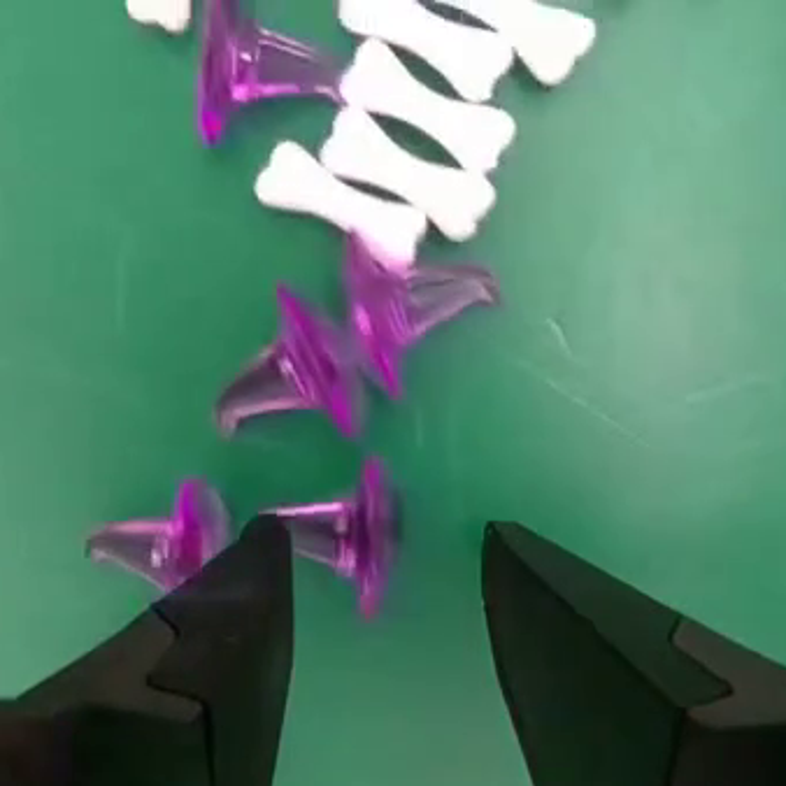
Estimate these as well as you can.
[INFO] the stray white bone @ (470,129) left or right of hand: Right.
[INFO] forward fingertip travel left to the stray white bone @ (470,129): 0.7 inches.
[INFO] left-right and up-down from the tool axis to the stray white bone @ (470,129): Right by 0.4 inches / up by 2.2 inches.
